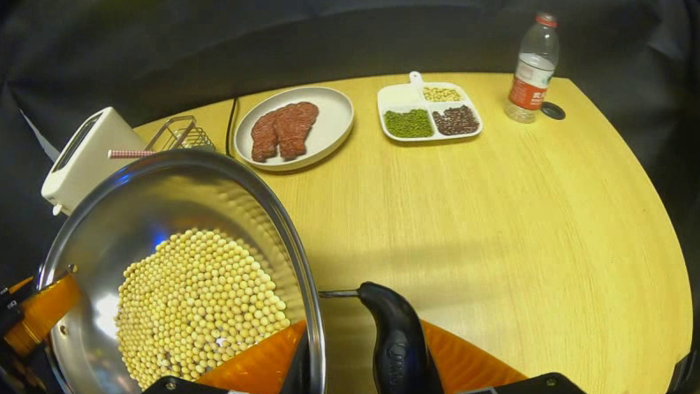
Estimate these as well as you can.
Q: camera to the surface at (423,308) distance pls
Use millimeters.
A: It's roughly 268 mm from the lens.
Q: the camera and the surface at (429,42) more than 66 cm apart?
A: Nope.
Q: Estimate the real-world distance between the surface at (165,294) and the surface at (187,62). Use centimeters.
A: About 54.0 cm apart.
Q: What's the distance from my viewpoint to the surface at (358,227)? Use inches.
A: Maybe 13.6 in.
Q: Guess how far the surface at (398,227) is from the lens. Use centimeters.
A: Roughly 33.4 cm from the viewpoint.
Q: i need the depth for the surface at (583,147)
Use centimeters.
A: I'd estimate 35.5 cm.
